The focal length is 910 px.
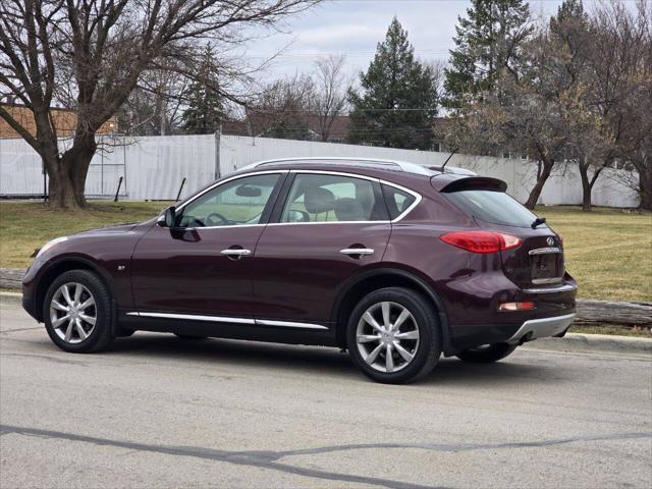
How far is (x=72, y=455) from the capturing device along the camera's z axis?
5.15 metres

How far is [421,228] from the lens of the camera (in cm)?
703

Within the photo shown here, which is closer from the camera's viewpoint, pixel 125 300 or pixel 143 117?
pixel 125 300

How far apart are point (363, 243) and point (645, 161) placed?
49259 millimetres

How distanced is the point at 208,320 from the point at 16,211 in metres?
21.6

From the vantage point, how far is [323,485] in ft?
15.4

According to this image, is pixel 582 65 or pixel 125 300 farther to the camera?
pixel 582 65

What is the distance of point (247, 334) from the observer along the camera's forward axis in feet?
24.8

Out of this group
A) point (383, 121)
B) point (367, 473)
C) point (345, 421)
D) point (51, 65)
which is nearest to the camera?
point (367, 473)

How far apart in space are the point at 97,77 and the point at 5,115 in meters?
3.82

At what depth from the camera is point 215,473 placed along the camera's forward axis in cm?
486

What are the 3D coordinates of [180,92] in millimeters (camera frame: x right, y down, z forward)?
(-4333, -4546, 27031)

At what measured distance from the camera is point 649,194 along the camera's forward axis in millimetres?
53344

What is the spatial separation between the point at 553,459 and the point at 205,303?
137 inches

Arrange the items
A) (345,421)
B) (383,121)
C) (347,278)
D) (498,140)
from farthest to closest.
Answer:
(383,121), (498,140), (347,278), (345,421)

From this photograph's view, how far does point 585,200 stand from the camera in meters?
52.1

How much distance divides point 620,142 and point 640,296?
135 ft

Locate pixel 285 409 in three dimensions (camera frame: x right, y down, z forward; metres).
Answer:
(-0.28, 1.15, 6.31)

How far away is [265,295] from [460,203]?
1.75 metres

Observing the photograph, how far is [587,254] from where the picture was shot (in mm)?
16312

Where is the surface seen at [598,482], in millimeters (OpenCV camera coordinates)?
(1449, 1265, 4816)

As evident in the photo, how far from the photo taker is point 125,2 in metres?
26.0
